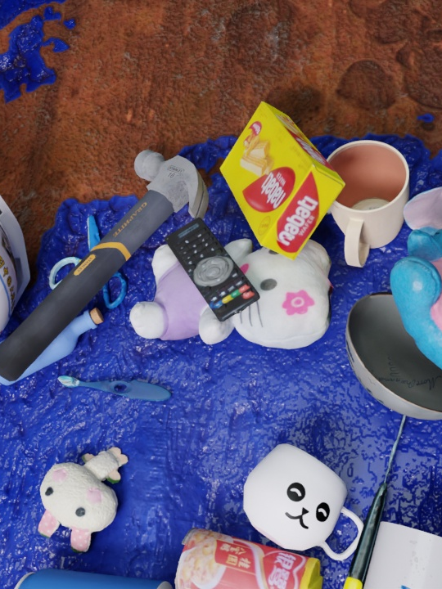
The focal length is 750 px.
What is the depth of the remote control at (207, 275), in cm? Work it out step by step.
Opposite edges: (184, 225), (242, 310)
True span across the line of sight ≈ 10.2 cm
Span in pixels = √((242 - 184)² + (310 - 225)²) = 103 px
Distance = focal length · true span / span in pixels = 750 · 10.2 / 103 = 74.3 cm
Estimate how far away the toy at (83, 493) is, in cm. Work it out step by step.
Opposite edges: (84, 454), (84, 552)
True span across the line of sight ≈ 9.9 cm
Span in pixels = 552 - 454 = 98 px
Distance = focal length · true span / span in pixels = 750 · 9.9 / 98 = 75.8 cm
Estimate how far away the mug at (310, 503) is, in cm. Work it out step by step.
Opposite edges: (250, 471), (356, 549)
True span across the line of sight ≈ 12.0 cm
Span in pixels = √((356 - 250)² + (549 - 471)²) = 132 px
Distance = focal length · true span / span in pixels = 750 · 12.0 / 132 = 68.2 cm
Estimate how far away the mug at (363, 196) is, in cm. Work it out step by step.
Opposite edges: (356, 140), (362, 267)
True span across the line of sight ≈ 13.0 cm
Span in pixels = √((362 - 356)² + (267 - 140)²) = 127 px
Distance = focal length · true span / span in pixels = 750 · 13.0 / 127 = 76.8 cm
